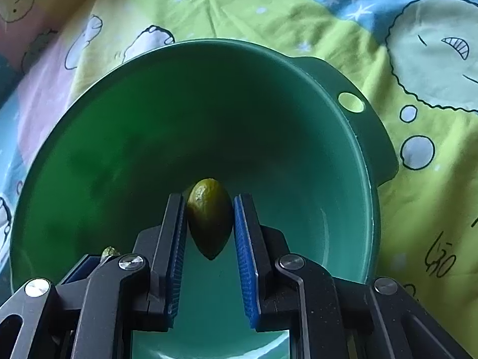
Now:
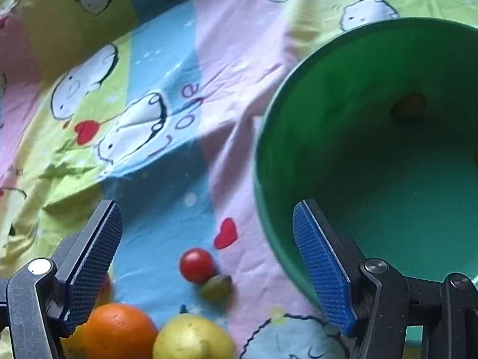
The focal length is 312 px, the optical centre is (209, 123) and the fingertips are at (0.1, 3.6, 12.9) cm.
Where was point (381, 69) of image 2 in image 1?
[130, 124]
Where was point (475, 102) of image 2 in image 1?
[248, 117]
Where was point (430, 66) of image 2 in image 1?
[178, 101]
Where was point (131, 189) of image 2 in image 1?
[1, 293]
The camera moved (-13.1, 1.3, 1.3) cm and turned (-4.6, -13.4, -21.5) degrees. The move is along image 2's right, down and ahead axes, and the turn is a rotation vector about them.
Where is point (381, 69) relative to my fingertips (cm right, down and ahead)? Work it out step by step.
Match in image 1: (130, 124)
Lens distortion: too large to triangulate
Estimated depth ≈ 21.0 cm
Right of the camera ≈ 13.2 cm
Down from the camera ≈ -4.1 cm
Offset = (right, down, depth) − fingertips = (13.2, -4.1, 21.0) − (0.1, 3.6, 12.9) = (13.1, -7.7, 8.1) cm
Between the fingers? no
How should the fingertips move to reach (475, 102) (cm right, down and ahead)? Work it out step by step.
Match in image 1: (248, 117)
Lens distortion: too large to triangulate
Estimated depth ≈ 17.0 cm
Right of the camera ≈ 20.0 cm
Down from the camera ≈ -1.6 cm
Offset = (right, down, depth) − fingertips = (20.0, -1.6, 17.0) − (0.1, 3.6, 12.9) = (19.9, -5.2, 4.1) cm
Between the fingers? no
